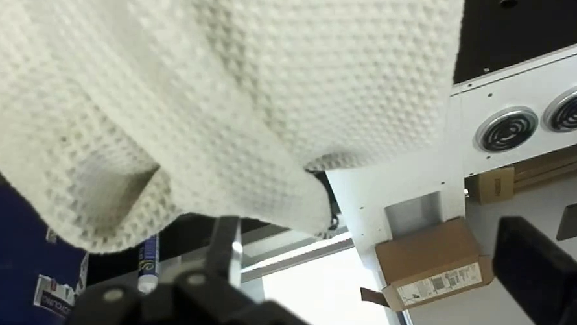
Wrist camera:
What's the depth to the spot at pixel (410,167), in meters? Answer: 1.092
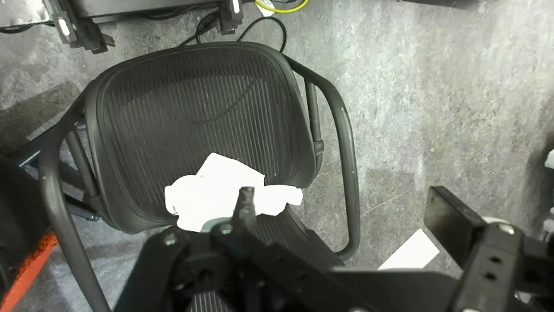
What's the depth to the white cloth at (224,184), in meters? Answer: 0.783
